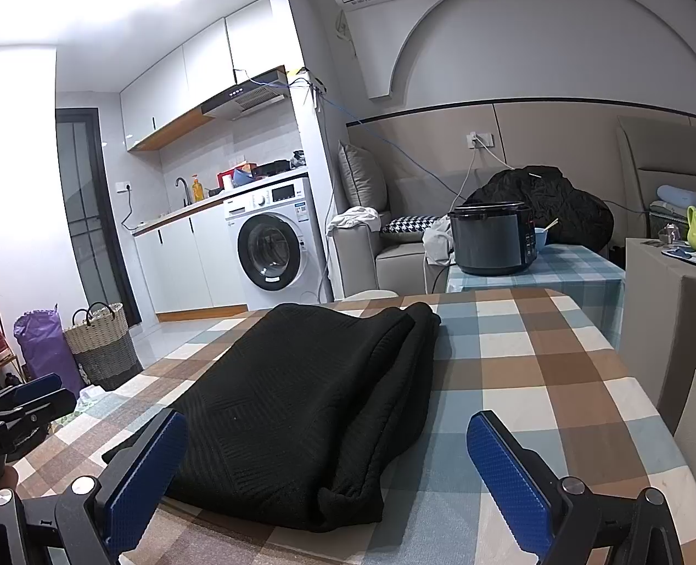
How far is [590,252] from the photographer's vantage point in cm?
123.5

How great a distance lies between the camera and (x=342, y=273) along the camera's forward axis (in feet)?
6.623

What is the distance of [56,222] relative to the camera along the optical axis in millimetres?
1811

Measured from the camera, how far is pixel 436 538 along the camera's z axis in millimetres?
160

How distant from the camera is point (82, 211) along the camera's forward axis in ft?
8.826

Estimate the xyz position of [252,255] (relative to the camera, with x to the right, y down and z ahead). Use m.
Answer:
(-0.741, -0.221, 2.554)

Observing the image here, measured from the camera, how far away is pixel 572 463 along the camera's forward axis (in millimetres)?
183

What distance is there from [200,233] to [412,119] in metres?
2.171

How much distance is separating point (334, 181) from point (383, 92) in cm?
113.2

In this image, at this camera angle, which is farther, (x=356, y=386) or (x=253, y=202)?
(x=253, y=202)

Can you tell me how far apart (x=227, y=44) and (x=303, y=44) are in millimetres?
1001

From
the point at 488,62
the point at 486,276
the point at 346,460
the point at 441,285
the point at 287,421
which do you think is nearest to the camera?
the point at 346,460

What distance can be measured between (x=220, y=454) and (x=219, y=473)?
0.078 ft

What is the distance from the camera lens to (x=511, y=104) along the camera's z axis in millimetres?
2402

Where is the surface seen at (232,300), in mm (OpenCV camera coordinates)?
(-1064, 157, 2986)

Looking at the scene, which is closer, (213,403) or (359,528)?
(359,528)

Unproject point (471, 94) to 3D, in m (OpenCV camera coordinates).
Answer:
(1.082, -1.662, 2.478)

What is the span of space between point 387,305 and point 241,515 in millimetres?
481

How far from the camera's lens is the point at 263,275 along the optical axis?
2.516 m

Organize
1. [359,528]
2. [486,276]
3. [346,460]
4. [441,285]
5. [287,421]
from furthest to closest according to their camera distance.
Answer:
[441,285], [486,276], [287,421], [346,460], [359,528]

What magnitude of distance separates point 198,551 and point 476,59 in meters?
3.332

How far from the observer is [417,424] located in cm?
27.0

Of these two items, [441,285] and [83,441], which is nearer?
[83,441]
